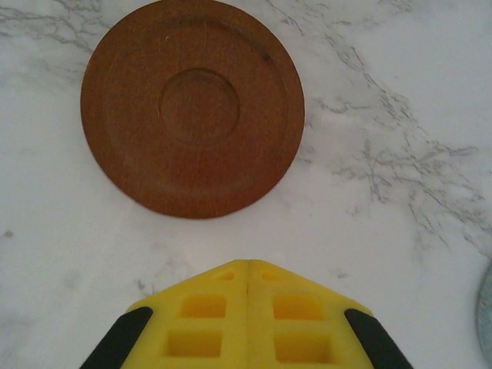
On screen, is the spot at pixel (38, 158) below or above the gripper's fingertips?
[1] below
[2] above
2

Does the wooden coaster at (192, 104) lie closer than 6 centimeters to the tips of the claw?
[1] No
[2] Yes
1

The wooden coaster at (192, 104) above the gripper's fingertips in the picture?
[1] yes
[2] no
1

